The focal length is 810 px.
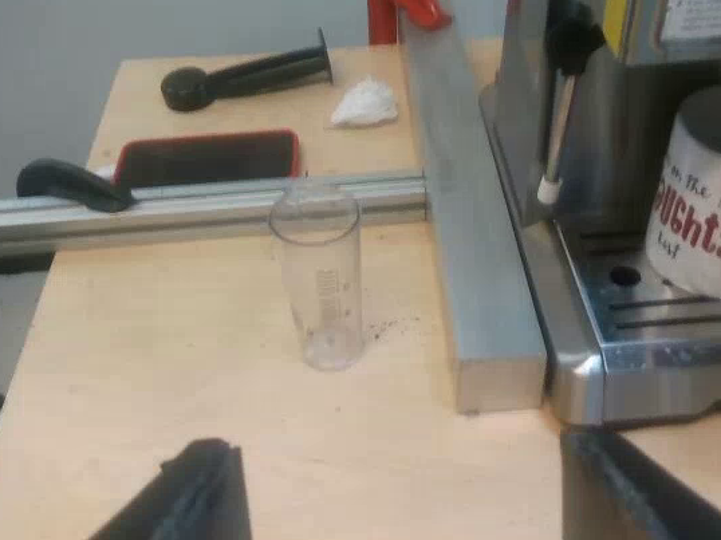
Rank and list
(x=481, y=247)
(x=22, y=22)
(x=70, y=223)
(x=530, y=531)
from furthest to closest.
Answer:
(x=22, y=22) > (x=70, y=223) > (x=481, y=247) > (x=530, y=531)

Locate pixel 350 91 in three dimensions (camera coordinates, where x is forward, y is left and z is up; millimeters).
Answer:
(702, 8, 152)

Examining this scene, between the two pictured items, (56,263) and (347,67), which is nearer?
(56,263)

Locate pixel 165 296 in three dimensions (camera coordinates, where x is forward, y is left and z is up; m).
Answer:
(0.568, 0.135, -0.019)

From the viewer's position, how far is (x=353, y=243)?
45.4 cm

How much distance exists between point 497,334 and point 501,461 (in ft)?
0.236

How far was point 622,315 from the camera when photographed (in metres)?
0.461

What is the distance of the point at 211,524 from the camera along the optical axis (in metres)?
0.099

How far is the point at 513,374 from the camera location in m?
0.459

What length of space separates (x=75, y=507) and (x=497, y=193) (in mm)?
329

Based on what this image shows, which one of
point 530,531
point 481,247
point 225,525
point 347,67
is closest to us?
point 225,525

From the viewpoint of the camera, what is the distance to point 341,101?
0.704 m

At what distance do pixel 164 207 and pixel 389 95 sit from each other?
223mm

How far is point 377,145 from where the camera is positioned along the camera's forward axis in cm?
68.3

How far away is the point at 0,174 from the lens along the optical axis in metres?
1.245

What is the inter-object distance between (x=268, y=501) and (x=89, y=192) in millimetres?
279

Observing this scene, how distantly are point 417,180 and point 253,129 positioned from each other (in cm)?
17.8

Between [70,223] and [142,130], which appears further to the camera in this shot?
[142,130]

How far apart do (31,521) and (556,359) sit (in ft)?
0.989

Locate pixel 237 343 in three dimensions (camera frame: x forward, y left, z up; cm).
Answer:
(53.2, 8.0, -4.8)

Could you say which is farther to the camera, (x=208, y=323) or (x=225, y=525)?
(x=208, y=323)

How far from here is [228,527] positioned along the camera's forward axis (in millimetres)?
107

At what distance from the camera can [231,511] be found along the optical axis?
108mm
